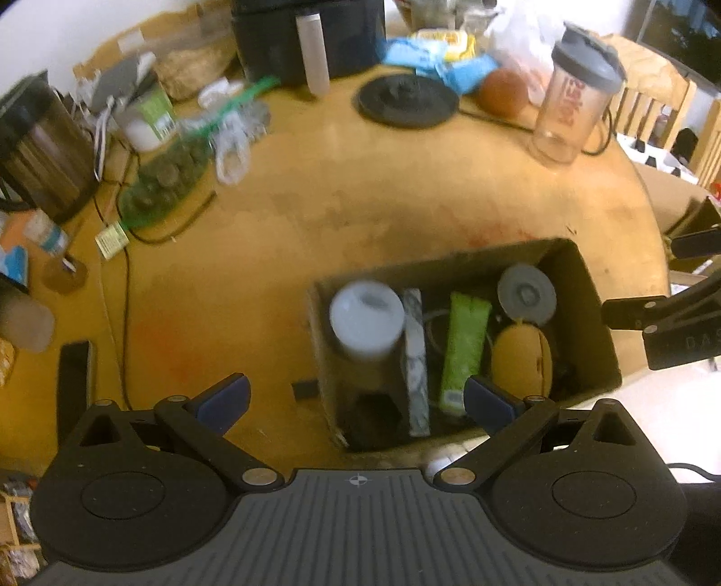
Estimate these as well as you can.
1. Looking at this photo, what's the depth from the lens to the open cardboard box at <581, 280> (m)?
0.244 m
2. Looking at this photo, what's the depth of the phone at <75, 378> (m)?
0.292 m
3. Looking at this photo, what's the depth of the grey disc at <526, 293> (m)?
0.267 m
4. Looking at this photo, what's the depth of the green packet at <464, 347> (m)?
0.250 m
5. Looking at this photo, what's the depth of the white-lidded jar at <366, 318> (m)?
0.246 m
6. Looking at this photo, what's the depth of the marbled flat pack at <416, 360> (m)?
0.256 m
